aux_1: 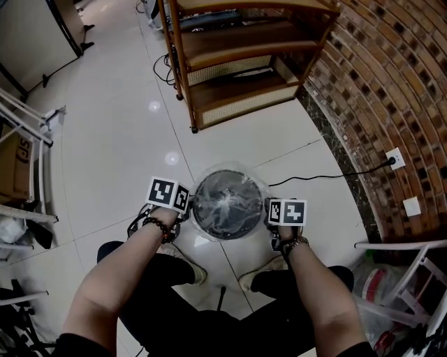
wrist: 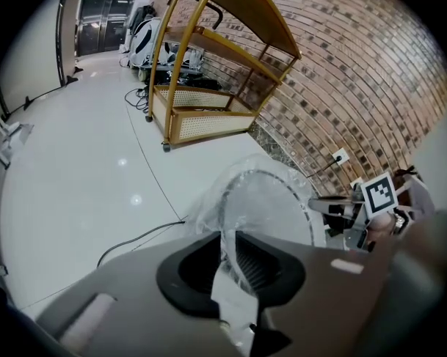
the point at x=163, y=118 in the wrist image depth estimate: 0.409 m
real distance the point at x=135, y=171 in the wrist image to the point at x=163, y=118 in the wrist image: 0.250 m
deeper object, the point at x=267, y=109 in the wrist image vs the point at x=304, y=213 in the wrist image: the point at x=267, y=109 in the wrist image
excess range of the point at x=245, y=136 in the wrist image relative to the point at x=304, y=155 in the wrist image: 0.167 m
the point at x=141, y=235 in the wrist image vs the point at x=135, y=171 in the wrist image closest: the point at x=141, y=235 in the wrist image
